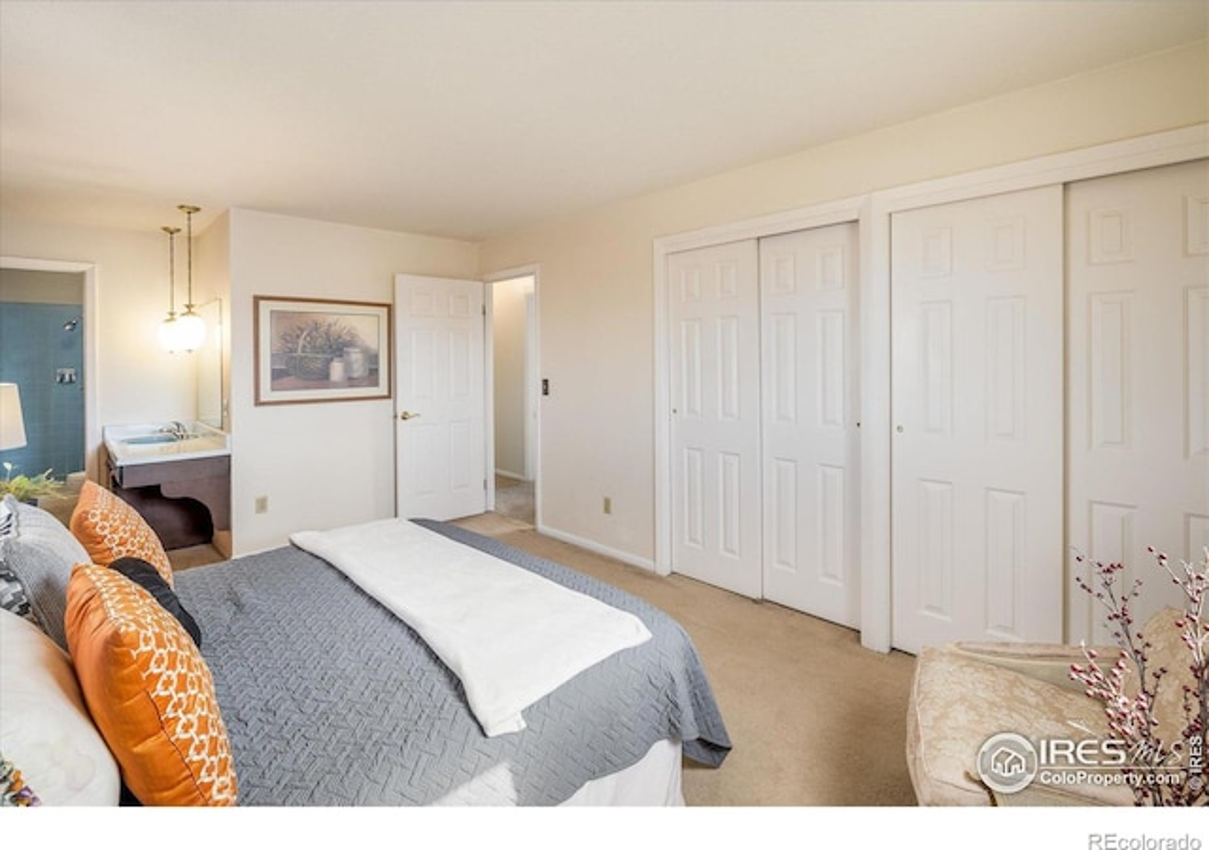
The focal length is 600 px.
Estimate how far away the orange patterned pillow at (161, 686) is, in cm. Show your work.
Edge pixels: (107, 567), (187, 806)
True size: about 40.7 cm
Apparent size = sqrt((187 - 107)^2 + (806 - 567)^2) = 252 px
Depth = focal length * true size / apparent size = 600 * 40.7 / 252 = 96.9 cm
